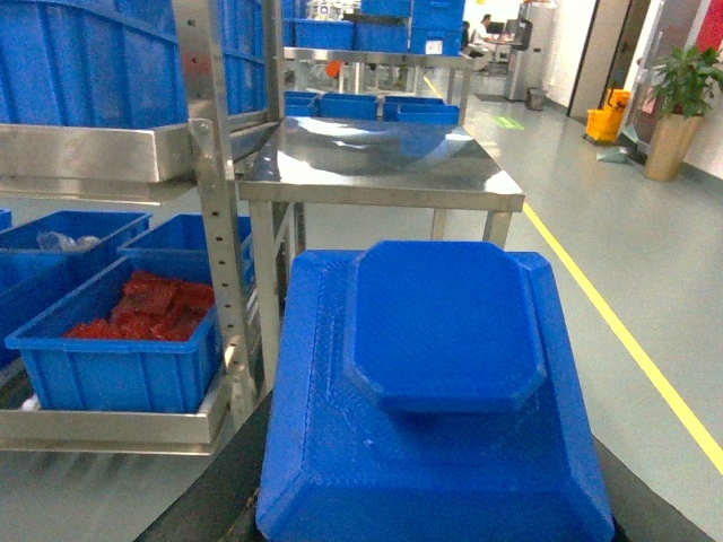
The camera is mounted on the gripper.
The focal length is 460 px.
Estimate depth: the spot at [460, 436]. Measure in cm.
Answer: 6.3 cm
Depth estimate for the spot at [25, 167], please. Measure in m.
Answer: 0.621 m
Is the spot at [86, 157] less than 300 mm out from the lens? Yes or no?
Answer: No
